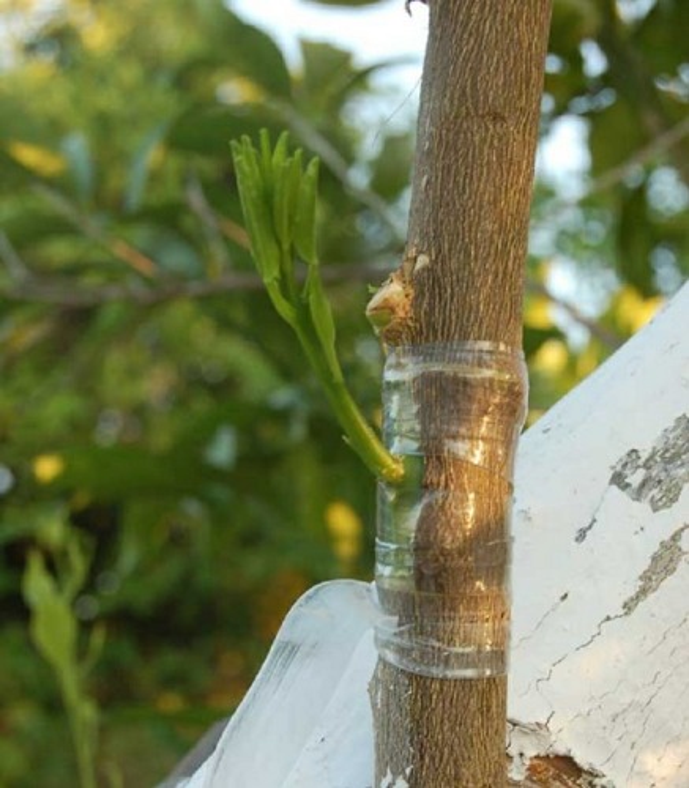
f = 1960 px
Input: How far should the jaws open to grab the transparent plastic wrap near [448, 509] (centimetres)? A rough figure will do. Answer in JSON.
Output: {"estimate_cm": 2}
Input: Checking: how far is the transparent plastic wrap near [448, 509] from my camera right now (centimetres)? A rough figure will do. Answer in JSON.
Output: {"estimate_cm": 33}
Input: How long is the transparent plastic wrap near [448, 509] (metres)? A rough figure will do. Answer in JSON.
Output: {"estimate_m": 0.06}
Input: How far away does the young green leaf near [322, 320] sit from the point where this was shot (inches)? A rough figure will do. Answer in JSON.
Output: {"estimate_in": 12}
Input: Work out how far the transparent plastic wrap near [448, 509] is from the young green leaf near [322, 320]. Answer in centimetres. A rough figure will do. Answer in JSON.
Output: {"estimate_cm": 4}
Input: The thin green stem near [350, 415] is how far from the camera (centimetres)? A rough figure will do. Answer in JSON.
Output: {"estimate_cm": 32}
